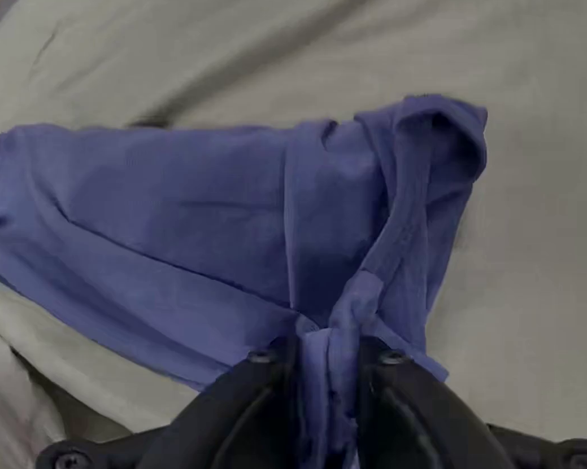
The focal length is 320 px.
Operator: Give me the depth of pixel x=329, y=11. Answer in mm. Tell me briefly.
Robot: The distance from the camera to pixel x=329, y=11 is 203mm.
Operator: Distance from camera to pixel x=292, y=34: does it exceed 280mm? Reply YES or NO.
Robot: NO
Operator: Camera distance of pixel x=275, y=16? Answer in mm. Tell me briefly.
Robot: Relative to the camera, pixel x=275, y=16 sits at a depth of 213mm.
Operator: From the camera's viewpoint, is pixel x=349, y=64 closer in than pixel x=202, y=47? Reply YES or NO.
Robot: YES
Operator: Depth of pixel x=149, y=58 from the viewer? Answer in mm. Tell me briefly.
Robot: Relative to the camera, pixel x=149, y=58 sits at a depth of 246mm.
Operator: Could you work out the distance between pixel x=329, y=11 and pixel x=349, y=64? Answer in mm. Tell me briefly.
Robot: Measured in 3D, the distance from pixel x=329, y=11 to pixel x=349, y=64 is 56mm.
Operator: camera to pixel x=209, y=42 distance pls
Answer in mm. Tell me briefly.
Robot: The estimated depth of pixel x=209, y=42 from the camera is 227mm.
